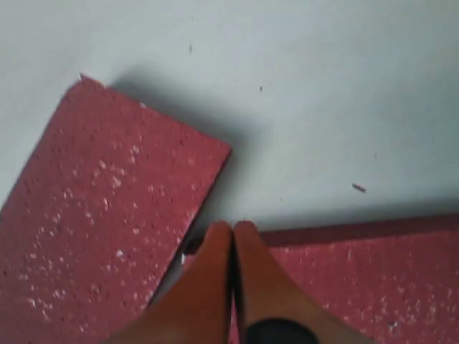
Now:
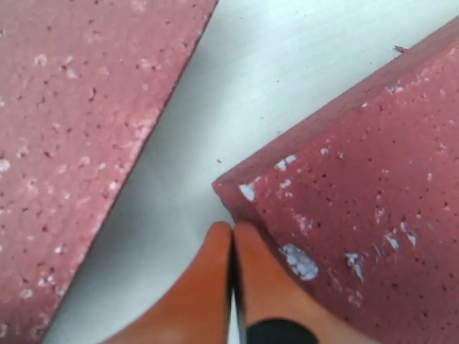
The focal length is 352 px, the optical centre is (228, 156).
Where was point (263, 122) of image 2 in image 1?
[268, 195]
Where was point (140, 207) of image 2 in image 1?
[198, 239]
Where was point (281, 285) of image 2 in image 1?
on the gripper
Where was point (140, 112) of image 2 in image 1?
[190, 208]
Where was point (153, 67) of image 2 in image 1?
[197, 188]
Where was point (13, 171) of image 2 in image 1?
[141, 233]
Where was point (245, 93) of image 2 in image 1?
[258, 178]
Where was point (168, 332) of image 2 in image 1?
on the gripper
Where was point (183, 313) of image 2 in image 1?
on the gripper
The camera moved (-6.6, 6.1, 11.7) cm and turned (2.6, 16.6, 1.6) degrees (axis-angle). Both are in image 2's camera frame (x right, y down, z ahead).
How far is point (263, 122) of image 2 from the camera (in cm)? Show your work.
Same point in image 1: (268, 195)
Lens distortion: small
Without the rotation = (268, 195) rotated by (-2.6, -16.6, -1.6) degrees = (166, 212)
Disparity in x = 166 - 263 = -97 px
Pixels from centre = 166 - 228 = -62 px
Depth = (focal length * move right - pixels from centre * move ahead) / disparity = (352 * (-6.6) - (-62) * 11.7) / (-97) = (-2323.2 - (-725.4)) / (-97) = -1597.8 / (-97) = 16.5 cm
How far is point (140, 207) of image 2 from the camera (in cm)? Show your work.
Same point in image 1: (198, 239)
Lens distortion: small
Without the rotation = (198, 239) rotated by (-2.6, -16.6, -1.6) degrees = (91, 265)
Disparity in y = 265 - 207 = 58 px
Pixels from centre = 265 - 156 = 109 px
Depth = (focal length * move down - pixels from centre * move ahead) / disparity = (352 * 6.1 - 109 * 11.7) / 58 = (2147.2 - 1275.3) / 58 = 871.9 / 58 = 15.0 cm
